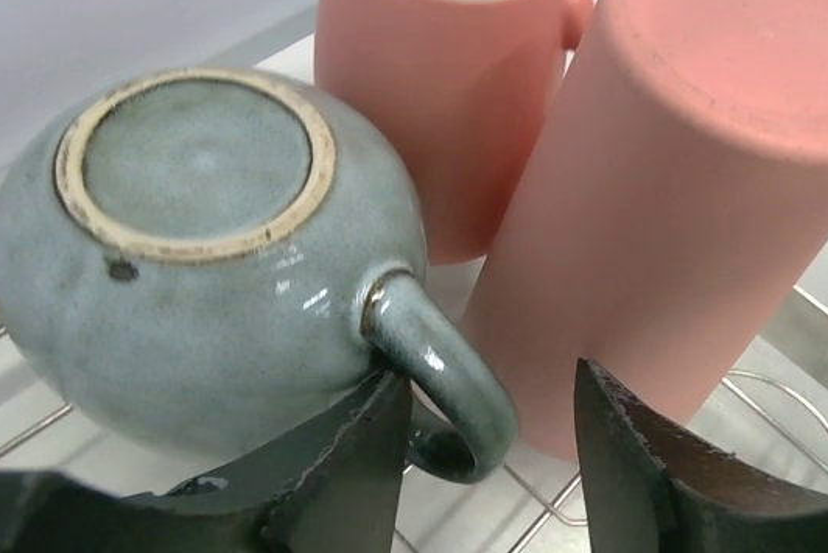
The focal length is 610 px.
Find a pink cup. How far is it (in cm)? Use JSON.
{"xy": [736, 97], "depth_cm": 9.7}
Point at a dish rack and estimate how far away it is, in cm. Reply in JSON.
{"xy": [768, 408], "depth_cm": 27.4}
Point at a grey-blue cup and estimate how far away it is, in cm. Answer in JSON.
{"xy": [210, 256], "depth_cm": 11.8}
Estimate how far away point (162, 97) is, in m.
0.128
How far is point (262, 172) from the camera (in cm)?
12.6
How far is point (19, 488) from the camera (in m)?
0.034
